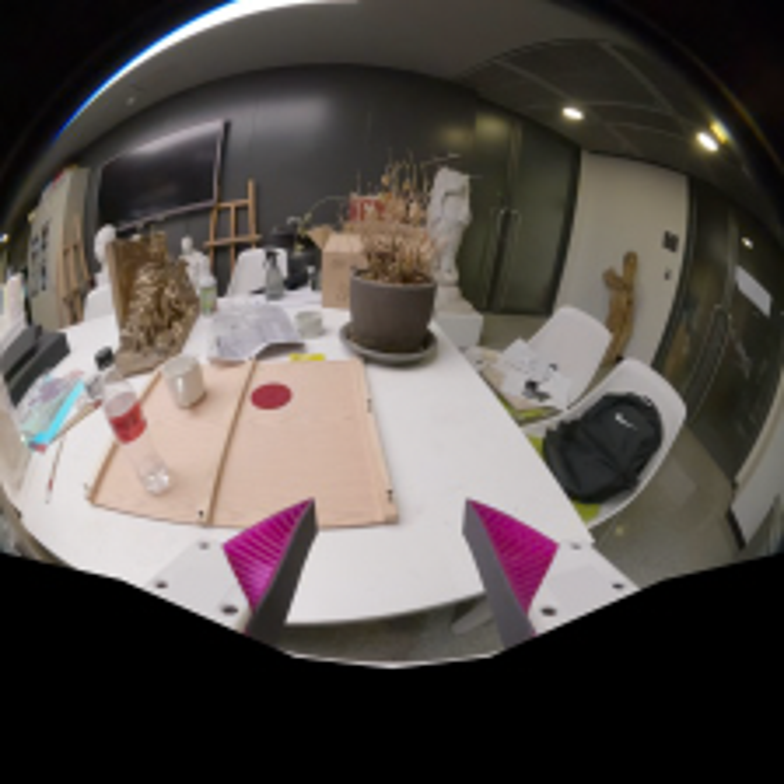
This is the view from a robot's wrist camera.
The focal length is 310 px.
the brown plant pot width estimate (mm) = 191
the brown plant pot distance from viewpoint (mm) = 709
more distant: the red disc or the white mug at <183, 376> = red disc
